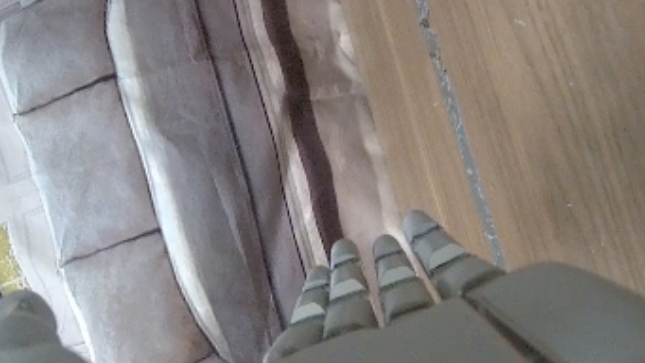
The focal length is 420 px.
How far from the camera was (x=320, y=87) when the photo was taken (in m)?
0.586

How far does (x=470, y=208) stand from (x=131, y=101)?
420mm

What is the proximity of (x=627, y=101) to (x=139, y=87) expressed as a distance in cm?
50.9

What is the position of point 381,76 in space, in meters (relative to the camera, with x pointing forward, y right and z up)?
(0.484, 0.063, 0.103)

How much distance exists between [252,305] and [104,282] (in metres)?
0.186

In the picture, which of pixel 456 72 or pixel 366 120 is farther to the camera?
pixel 366 120

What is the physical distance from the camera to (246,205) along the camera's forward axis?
0.543 m

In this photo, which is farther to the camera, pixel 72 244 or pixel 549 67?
pixel 72 244

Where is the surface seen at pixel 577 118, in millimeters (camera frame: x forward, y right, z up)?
(185, 106, 23)

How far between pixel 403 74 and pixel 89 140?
0.393 meters

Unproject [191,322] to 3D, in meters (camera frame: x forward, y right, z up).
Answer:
(0.509, -0.164, -0.163)

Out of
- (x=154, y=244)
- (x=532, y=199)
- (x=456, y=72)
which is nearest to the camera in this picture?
(x=532, y=199)

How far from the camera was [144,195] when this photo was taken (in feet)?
1.709

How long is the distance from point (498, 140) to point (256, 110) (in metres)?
0.358

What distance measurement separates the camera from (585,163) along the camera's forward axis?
0.187 m

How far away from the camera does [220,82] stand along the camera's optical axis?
551mm

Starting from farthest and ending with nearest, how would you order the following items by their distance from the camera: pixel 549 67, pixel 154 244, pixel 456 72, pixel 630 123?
pixel 154 244 > pixel 456 72 > pixel 549 67 > pixel 630 123

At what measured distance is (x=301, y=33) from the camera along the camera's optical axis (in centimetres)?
59.4

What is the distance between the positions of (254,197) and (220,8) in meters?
0.228

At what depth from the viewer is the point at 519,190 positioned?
0.247 metres

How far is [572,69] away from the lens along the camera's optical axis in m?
0.183

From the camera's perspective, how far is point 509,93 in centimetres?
23.4

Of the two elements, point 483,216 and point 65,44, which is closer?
point 483,216
